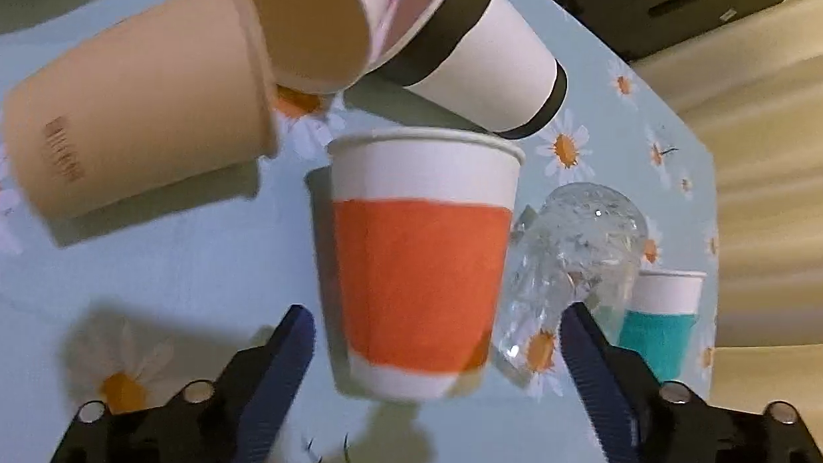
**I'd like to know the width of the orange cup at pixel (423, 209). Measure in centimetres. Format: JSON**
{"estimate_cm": 6.1}

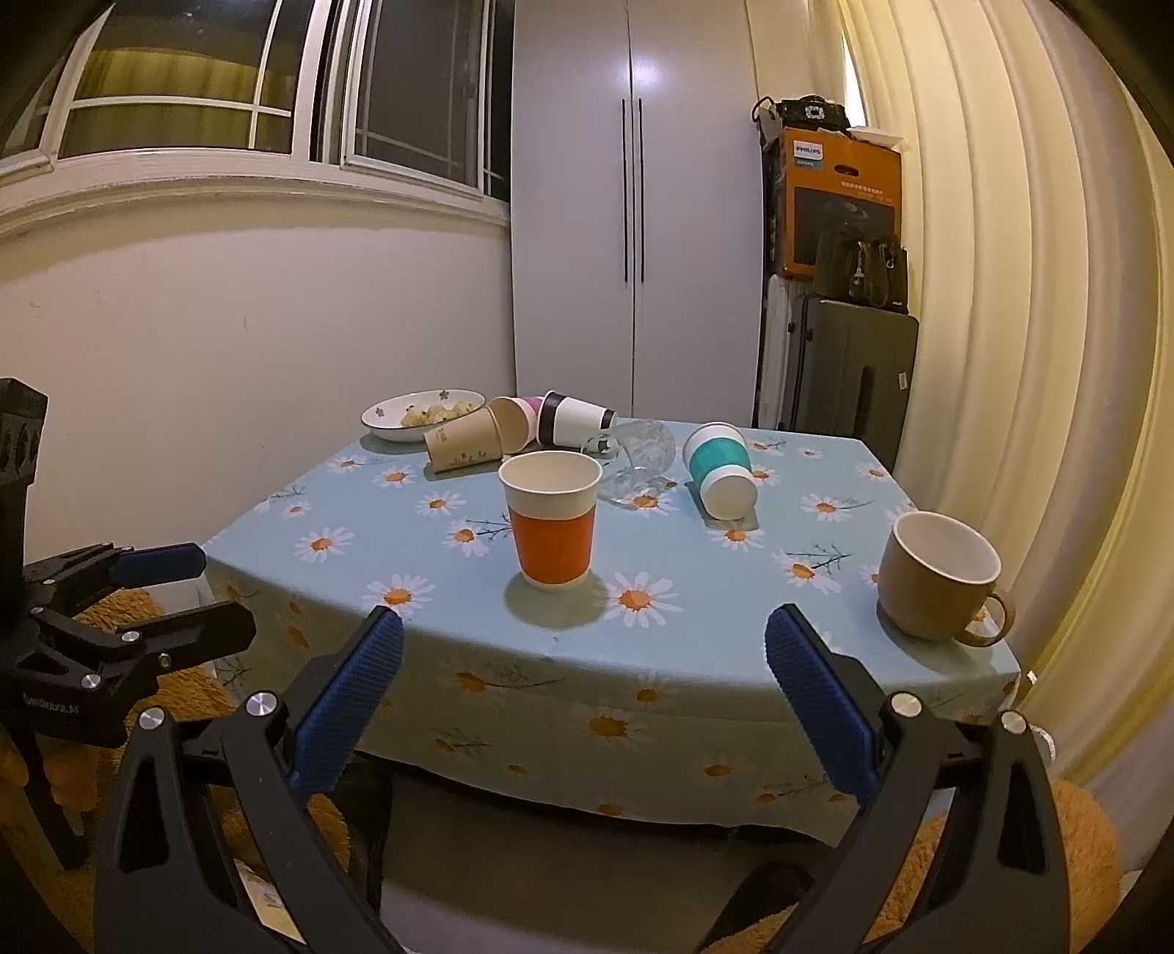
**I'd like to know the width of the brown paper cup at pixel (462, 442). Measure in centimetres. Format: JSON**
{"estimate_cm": 5.7}

